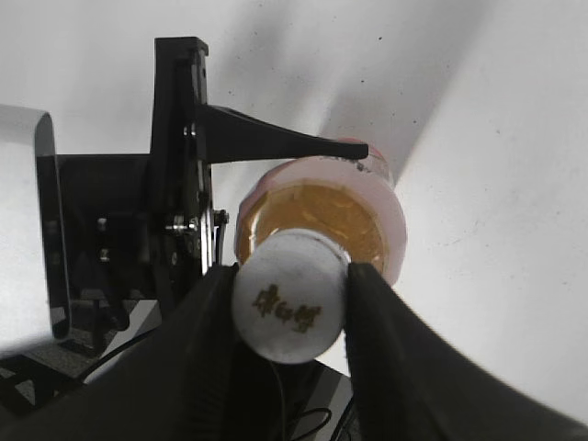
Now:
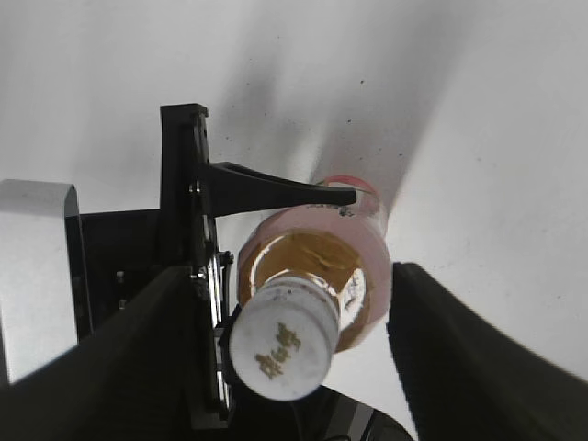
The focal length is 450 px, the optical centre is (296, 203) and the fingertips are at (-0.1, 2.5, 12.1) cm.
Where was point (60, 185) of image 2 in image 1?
[31, 110]
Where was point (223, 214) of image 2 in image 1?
[220, 161]
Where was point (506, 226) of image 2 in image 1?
[519, 205]
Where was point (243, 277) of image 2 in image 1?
[243, 230]
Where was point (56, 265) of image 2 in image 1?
[23, 199]
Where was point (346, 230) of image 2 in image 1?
[363, 185]
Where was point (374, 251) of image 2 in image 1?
[390, 212]
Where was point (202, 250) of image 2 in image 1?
[195, 202]
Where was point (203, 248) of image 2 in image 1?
[196, 201]
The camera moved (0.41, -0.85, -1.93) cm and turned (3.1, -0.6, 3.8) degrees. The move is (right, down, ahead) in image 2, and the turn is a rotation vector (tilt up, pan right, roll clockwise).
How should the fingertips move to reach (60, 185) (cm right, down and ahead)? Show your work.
Match in image 1: (31, 110)
Lens distortion: small
With the camera's turn undone = (31, 110) rotated by (-3.1, 0.6, -3.8) degrees = (35, 153)
Parallax in y = 153 - 185 = -32 px
Pixels from centre = 153 - 203 = -50 px
Depth = (focal length * move down - pixels from centre * move ahead) / parallax = (450 * (-0.85) - (-50) * (-1.93)) / (-32) = (-382.5 - 96.5) / (-32) = -479 / (-32) = 15.0 cm
Right of the camera = (x - centre x) * depth / focal length = (60 - 296) * 15.0 / 450 = -7.9 cm
Down from the camera = (y - centre y) * depth / focal length = (185 - 203) * 15.0 / 450 = -0.6 cm
From the fingertips = (right, down, depth) - fingertips = (-7.9, -0.6, 15.0) - (-0.1, 2.5, 12.1) = (-7.8, -3.1, 2.9) cm
Between the fingers? no
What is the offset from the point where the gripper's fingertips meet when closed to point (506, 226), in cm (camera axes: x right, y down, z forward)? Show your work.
Match in image 1: (519, 205)
Lens distortion: small
With the camera's turn undone = (519, 205) rotated by (-3.1, 0.6, -3.8) degrees = (526, 214)
Parallax in x = 526 - 506 = 20 px
Pixels from centre = 526 - 296 = 230 px
Depth = (focal length * move right - pixels from centre * move ahead) / parallax = (450 * 0.41 - 230 * (-1.93)) / 20 = (184.5 - (-443.9)) / 20 = 628.4 / 20 = 31.4 cm
Right of the camera = (x - centre x) * depth / focal length = (506 - 296) * 31.4 / 450 = 14.7 cm
Down from the camera = (y - centre y) * depth / focal length = (226 - 203) * 31.4 / 450 = 1.6 cm
From the fingertips = (right, down, depth) - fingertips = (14.7, 1.6, 31.4) - (-0.1, 2.5, 12.1) = (14.8, -0.9, 19.3) cm
Between the fingers? no
